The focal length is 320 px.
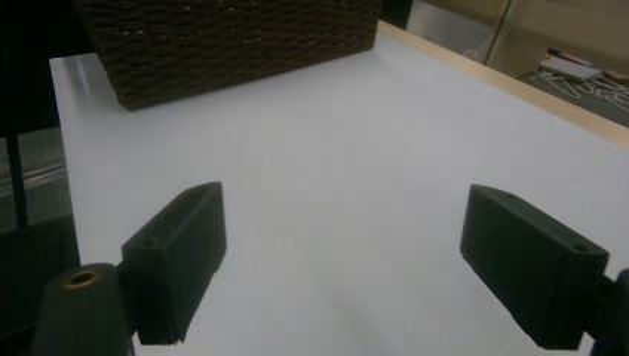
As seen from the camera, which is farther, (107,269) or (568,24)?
(568,24)

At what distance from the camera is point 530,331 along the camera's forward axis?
75 millimetres

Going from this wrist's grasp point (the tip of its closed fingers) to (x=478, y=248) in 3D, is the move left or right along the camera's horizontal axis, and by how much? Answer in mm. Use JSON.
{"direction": "right", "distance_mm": 39}

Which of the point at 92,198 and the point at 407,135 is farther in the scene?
the point at 407,135

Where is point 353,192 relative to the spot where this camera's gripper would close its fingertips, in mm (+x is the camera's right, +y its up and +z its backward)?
(26, -6, -174)

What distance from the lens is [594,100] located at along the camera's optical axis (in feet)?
5.852

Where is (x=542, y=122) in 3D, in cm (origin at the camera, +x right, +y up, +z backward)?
(26.8, 6.5, -37.7)

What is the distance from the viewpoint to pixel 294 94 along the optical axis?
409mm

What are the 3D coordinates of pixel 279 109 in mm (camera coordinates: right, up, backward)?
(-41, 82, -384)

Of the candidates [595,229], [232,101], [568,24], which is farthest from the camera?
[568,24]

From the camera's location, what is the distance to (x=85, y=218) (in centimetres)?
25.7

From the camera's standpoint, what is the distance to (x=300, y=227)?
0.842 ft

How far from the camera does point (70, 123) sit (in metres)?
0.351

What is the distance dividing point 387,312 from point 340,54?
0.390m

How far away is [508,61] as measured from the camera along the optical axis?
1.789 metres

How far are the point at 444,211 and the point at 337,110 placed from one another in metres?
0.175

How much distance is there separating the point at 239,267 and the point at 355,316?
0.086 m

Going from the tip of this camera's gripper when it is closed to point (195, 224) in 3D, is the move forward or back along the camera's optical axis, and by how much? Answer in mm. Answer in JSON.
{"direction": "back", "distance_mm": 33}

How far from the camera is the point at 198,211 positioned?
0.267 feet

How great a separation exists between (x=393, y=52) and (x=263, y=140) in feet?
0.971

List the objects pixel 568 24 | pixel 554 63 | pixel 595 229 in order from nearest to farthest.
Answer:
pixel 595 229 < pixel 568 24 < pixel 554 63

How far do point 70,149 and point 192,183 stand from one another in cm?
14.1

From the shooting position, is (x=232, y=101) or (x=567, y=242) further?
(x=232, y=101)

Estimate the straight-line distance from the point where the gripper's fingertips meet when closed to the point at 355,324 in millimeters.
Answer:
125

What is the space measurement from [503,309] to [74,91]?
50.2cm

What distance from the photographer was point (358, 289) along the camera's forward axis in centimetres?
21.9

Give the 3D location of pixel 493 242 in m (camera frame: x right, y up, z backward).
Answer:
(0.049, -0.018, -0.087)
